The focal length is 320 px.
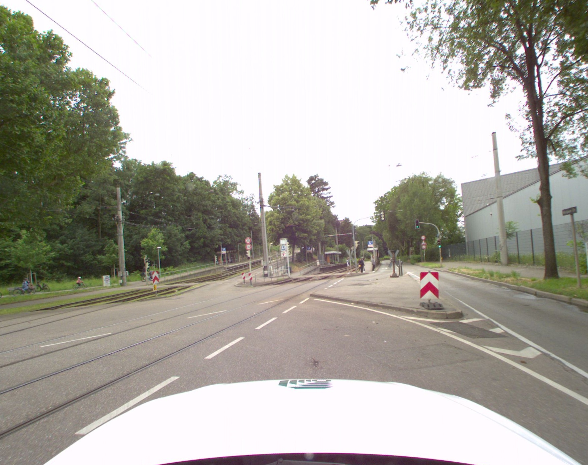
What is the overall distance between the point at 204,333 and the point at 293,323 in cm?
213

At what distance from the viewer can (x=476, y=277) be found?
19688 millimetres

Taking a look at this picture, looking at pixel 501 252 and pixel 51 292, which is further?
pixel 51 292

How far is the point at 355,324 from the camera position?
7.40m

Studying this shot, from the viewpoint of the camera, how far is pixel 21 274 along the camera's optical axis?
4090 cm

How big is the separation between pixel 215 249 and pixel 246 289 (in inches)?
2015

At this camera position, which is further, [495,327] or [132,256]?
[132,256]

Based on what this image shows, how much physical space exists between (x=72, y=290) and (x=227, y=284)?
1453 centimetres

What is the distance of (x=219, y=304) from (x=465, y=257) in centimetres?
3698

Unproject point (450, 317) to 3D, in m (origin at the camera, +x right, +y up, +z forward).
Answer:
(3.95, -2.11, 7.88)

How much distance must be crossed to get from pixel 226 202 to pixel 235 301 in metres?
59.2

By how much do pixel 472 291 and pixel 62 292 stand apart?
1271 inches

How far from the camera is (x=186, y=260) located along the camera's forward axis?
56.5 meters

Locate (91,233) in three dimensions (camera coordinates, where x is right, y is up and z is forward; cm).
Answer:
(-2921, -19, 4720)

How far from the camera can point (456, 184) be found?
5863 cm

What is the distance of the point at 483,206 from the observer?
50.7 meters

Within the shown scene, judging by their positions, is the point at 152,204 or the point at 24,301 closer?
the point at 24,301

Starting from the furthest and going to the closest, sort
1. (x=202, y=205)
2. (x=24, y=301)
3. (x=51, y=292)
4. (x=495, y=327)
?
(x=202, y=205), (x=51, y=292), (x=24, y=301), (x=495, y=327)

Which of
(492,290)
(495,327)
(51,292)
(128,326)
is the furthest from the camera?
(51,292)

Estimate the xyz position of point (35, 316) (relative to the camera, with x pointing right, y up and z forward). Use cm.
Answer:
(-1150, -373, 1433)

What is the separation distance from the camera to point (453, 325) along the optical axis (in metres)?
6.88

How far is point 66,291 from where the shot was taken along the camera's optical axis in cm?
3215

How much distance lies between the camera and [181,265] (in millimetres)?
51763
